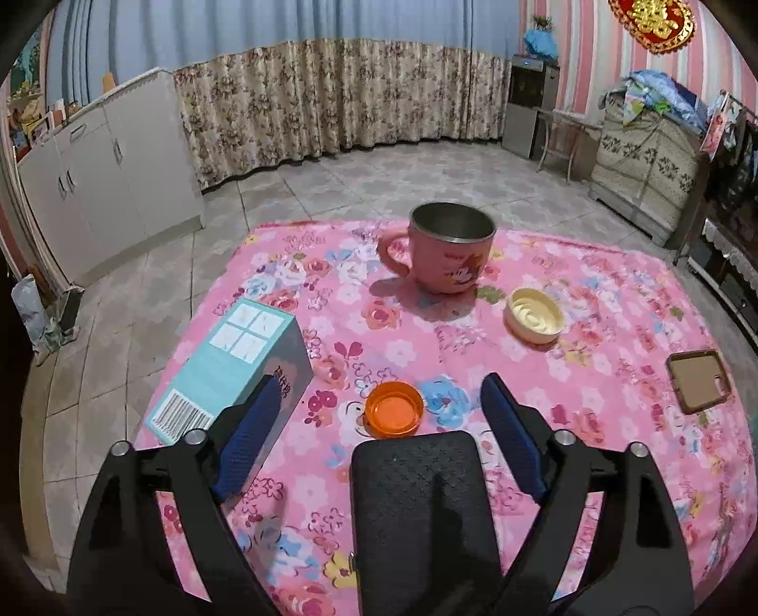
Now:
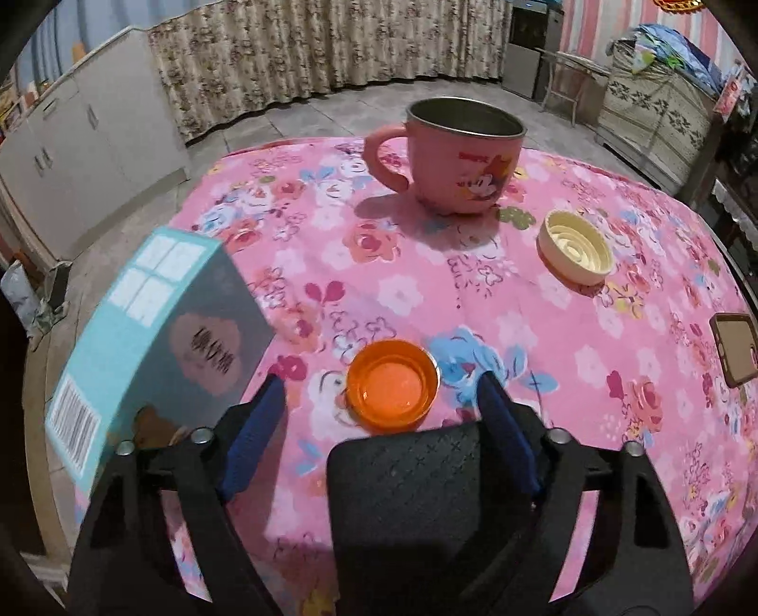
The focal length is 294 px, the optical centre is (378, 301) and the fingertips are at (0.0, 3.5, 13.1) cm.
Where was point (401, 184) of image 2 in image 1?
[403, 270]
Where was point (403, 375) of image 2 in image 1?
[401, 404]
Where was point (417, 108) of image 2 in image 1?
[416, 213]
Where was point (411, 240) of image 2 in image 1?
[410, 314]
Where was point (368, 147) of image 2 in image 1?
[380, 244]
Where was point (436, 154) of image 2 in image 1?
[428, 253]
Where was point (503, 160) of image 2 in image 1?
[476, 256]
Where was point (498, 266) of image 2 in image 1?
[471, 333]
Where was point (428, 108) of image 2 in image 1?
[424, 213]
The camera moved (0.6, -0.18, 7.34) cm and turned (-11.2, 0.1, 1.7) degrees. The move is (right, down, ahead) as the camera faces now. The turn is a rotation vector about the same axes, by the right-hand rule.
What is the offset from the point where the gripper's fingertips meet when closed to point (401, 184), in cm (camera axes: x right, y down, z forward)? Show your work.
In image 1: (403, 270)
Lens distortion: too large to triangulate
Estimated depth ≈ 18.9 cm
Right of the camera ≈ 1.5 cm
Down from the camera ≈ -8.0 cm
Offset = (right, down, depth) − fingertips = (1.5, -8.0, 18.9) − (0.0, 3.5, 13.1) = (1.5, -11.5, 5.8) cm
Would closing now pinch that exact spot? no
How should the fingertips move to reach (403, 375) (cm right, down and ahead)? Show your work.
In image 1: (401, 404)
Lens distortion: too large to triangulate
Estimated depth ≈ 12.9 cm
Right of the camera = (x − centre x) × depth ÷ focal length = (403 − 378) × 12.9 ÷ 294 = 1.1 cm
Down from the camera = (y − centre y) × depth ÷ focal length = (375 − 301) × 12.9 ÷ 294 = 3.2 cm
Offset = (right, down, depth) − fingertips = (1.1, 3.2, 12.9) − (0.0, 3.5, 13.1) = (1.1, -0.3, -0.2) cm
Would closing now pinch that exact spot? yes
